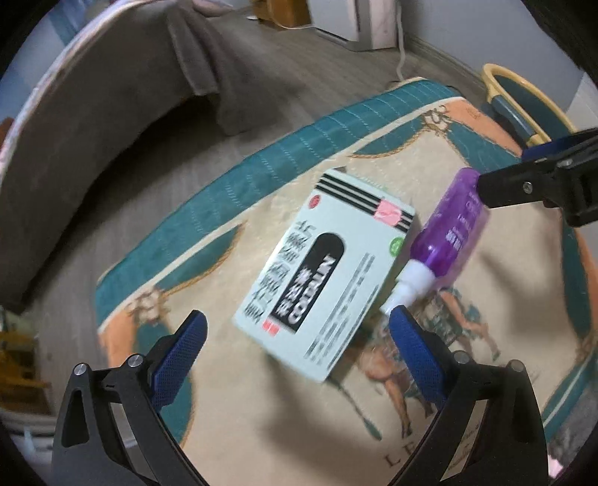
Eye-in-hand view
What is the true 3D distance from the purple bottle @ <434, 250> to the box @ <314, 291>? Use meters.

0.078 meters

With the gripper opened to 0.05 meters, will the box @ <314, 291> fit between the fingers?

nope

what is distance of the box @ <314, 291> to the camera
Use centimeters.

13.4 centimeters

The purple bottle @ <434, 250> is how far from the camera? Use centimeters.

12.3 centimeters

